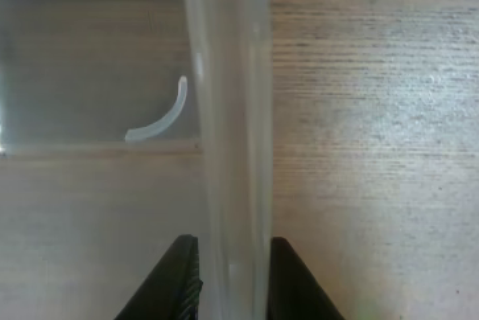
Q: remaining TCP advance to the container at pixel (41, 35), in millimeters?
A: 76 millimeters
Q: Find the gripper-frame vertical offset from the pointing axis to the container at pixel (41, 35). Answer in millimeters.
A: up 28 millimeters
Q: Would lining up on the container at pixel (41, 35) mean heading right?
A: no
